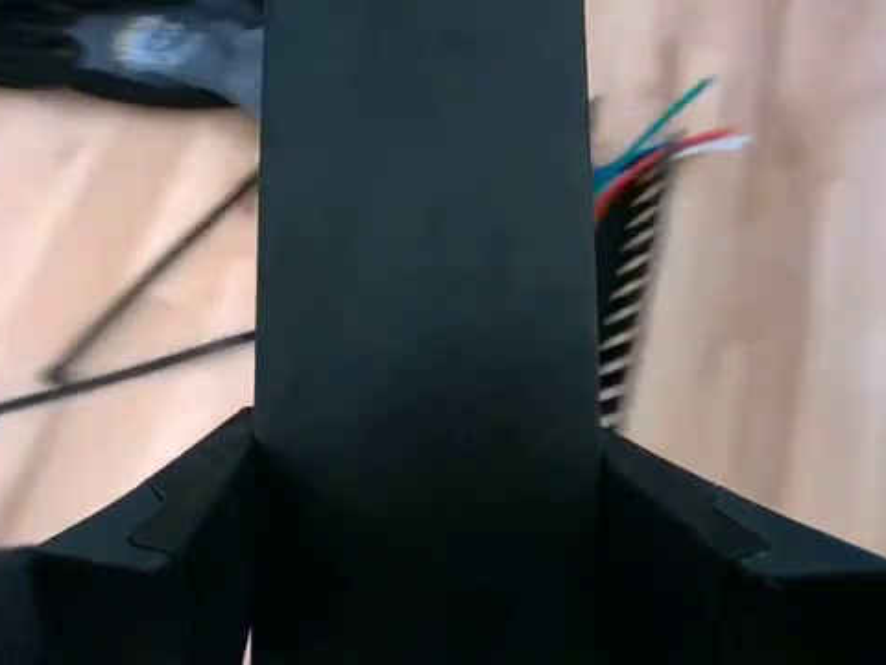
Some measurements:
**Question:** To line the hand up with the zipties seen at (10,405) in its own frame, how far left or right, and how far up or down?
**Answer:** Left 17.0 centimeters and down 6.5 centimeters.

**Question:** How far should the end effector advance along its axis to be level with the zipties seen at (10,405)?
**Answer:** 14.5 centimeters.

